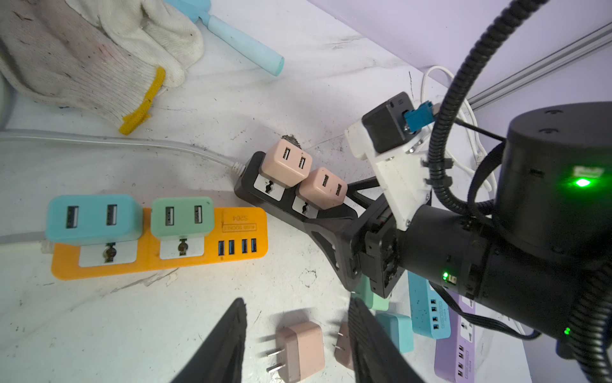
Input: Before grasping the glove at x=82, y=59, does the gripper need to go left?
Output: Yes
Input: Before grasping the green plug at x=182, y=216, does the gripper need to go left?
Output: Yes
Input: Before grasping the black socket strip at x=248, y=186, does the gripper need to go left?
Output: Yes
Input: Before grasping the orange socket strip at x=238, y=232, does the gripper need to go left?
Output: Yes
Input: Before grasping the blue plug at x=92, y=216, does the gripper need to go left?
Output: Yes
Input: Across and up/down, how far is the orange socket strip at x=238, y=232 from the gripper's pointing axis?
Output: 0.061 m to the left / 0.045 m down
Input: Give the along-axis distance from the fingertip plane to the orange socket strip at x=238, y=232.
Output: Roughly 0.113 m
